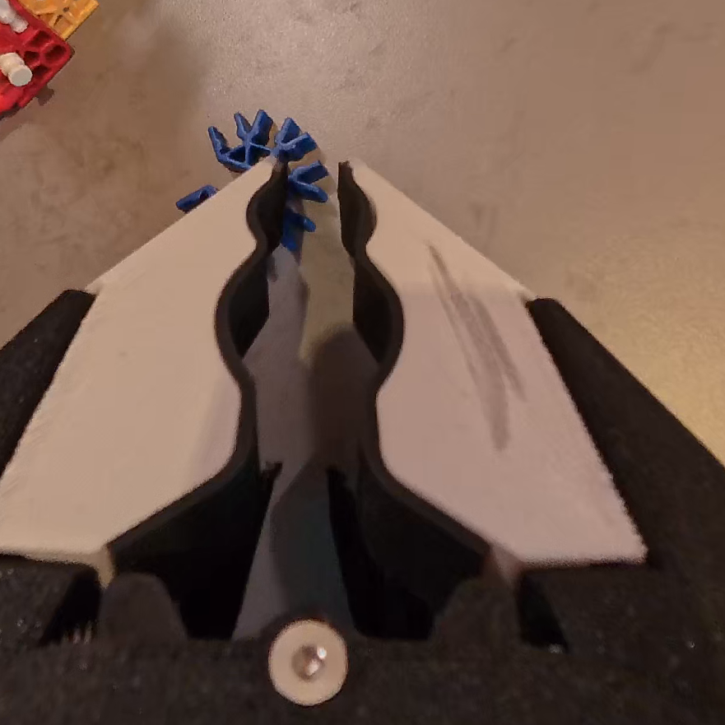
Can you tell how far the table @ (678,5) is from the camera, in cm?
around 13.6 cm
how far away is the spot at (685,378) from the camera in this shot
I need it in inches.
around 5.3 in
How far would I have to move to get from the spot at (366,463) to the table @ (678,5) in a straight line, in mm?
around 125 mm
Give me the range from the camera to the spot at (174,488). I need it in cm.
around 7.1 cm
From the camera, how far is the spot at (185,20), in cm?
around 16.6 cm
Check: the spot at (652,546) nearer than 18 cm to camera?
yes
